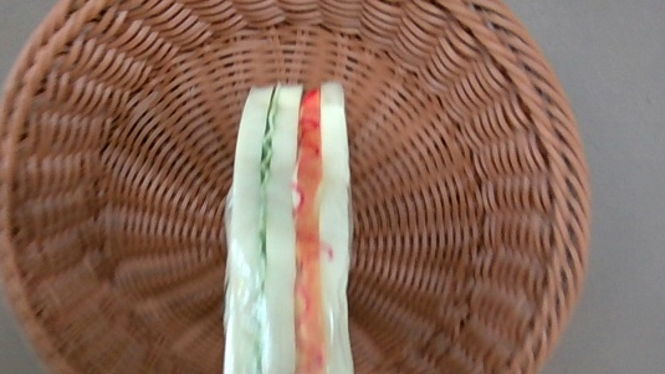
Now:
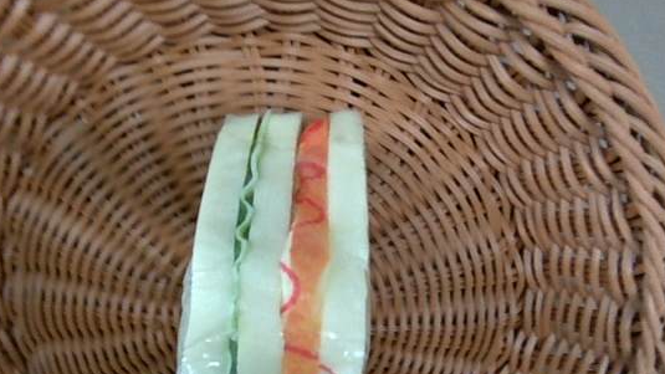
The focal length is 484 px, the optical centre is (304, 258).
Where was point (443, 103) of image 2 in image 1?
[415, 73]
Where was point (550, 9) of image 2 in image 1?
[475, 5]
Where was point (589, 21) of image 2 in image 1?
[501, 14]
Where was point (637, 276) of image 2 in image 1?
[550, 196]
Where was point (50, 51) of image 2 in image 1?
[136, 45]
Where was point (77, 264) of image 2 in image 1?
[150, 199]
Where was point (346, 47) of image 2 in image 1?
[342, 34]
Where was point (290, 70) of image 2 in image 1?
[302, 52]
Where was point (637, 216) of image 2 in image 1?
[546, 151]
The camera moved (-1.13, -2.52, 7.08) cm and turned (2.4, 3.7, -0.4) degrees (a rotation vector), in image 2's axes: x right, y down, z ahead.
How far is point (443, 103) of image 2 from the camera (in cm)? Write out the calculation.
Same point in image 1: (415, 73)
Lens distortion: small
With the camera's turn undone = (415, 73) rotated by (-2.4, -3.7, 0.4) degrees = (382, 99)
Parallax in x = 382 − 443 = -61 px
Pixels from centre = 382 − 304 = 78 px
Depth = (focal length × move right − pixels from centre × move ahead) ÷ parallax = (484 × (-1.13) − 78 × 7.08) ÷ (-61) = (-546.92 − 552.24) ÷ (-61) = -1099.16 ÷ (-61) = 18.0 cm
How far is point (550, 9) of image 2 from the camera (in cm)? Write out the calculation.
Same point in image 1: (475, 5)
Lens distortion: small
With the camera's turn undone = (475, 5) rotated by (-2.4, -3.7, 0.4) degrees = (439, 36)
Parallax in x = 439 − 550 = -111 px
Pixels from centre = 439 − 304 = 135 px
Depth = (focal length × move right − pixels from centre × move ahead) ÷ parallax = (484 × (-1.13) − 135 × 7.08) ÷ (-111) = (-546.92 − 955.8) ÷ (-111) = -1502.72 ÷ (-111) = 13.5 cm
